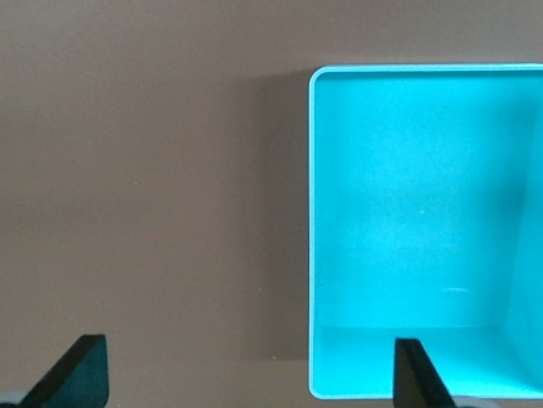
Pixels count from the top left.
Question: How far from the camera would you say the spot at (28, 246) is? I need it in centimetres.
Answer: The camera is 55.7 centimetres from the spot at (28, 246).

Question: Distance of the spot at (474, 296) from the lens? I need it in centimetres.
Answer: It's 55.1 centimetres away.

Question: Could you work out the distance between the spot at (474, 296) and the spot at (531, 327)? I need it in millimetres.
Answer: ~65 millimetres

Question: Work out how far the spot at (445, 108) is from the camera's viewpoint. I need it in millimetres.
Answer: The spot at (445, 108) sits about 480 millimetres away.

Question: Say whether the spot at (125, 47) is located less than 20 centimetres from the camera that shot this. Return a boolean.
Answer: False

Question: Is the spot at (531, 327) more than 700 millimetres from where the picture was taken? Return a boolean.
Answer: False

